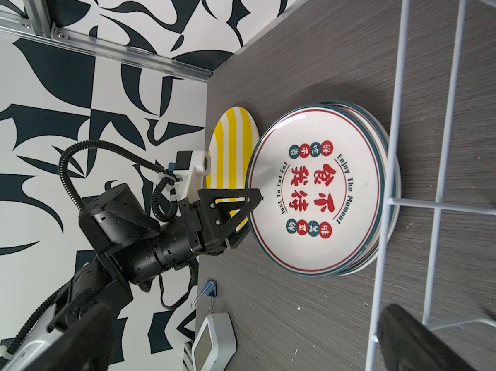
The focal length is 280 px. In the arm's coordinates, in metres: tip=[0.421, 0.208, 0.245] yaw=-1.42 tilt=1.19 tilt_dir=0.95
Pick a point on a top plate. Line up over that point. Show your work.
Top plate: at (314, 167)
Where the gripper would land: (266, 319)
Error right in the picture ≈ -0.184 m, after correcting for the viewing angle (in raw pixels, the point is right of the landing spot)
Error up in the picture ≈ 0.105 m
Picture right, in the arm's axes = (cos(yaw), sin(yaw)) = (cos(-1.42), sin(-1.42)) = (0.150, -0.989)
Picture up, in the arm's axes = (-sin(yaw), cos(yaw)) = (0.989, 0.150)
Move = error right × picture right + error up × picture up = -0.184 × (0.150, -0.989) + 0.105 × (0.989, 0.150) = (0.076, 0.198) m
New position = tip + move = (0.421, 0.208) + (0.076, 0.198) = (0.497, 0.406) m
Distance to move = √(0.076² + 0.198²) = 0.212 m
Lined up before the move (within 0.02 m)? 0.212 ≥ 0.02, so no
